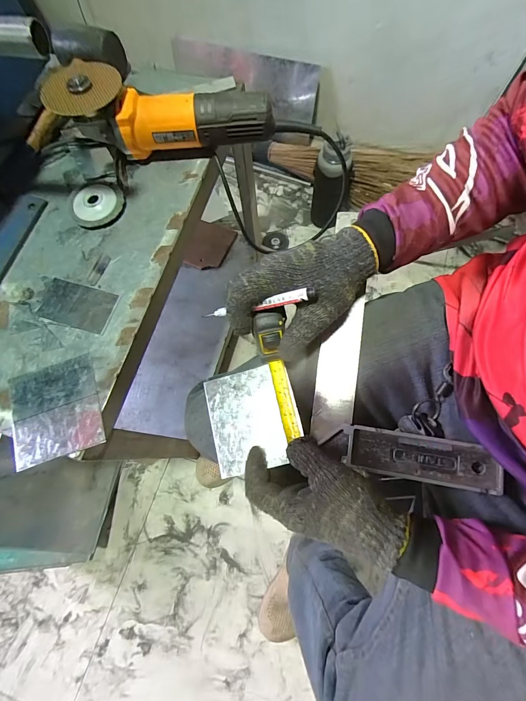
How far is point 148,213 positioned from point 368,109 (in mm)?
975

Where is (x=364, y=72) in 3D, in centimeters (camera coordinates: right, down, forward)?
(30.4, -83.1, 95.3)

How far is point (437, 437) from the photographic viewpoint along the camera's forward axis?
328mm

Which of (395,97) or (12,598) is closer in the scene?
(12,598)

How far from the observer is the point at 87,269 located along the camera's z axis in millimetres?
422

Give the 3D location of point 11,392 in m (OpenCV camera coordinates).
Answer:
(-0.292, 0.049, 0.371)

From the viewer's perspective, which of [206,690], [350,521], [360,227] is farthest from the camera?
[206,690]

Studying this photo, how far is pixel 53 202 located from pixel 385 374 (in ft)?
1.649

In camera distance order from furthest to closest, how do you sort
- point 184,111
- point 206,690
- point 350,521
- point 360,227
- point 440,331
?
1. point 206,690
2. point 184,111
3. point 440,331
4. point 360,227
5. point 350,521

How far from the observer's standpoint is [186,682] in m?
0.696

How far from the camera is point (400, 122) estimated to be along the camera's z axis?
1055 mm

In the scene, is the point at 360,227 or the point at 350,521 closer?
the point at 350,521

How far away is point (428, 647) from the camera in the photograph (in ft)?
1.014

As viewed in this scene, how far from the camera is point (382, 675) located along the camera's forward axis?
0.320m

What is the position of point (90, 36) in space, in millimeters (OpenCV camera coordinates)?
(-258, -470, 477)

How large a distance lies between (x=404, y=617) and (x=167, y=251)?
505 mm

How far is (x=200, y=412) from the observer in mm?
382

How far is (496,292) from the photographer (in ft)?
1.014

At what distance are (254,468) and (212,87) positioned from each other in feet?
1.884

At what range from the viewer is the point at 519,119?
270mm

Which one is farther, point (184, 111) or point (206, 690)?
point (206, 690)

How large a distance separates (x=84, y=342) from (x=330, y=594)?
0.512 m

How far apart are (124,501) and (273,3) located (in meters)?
1.484
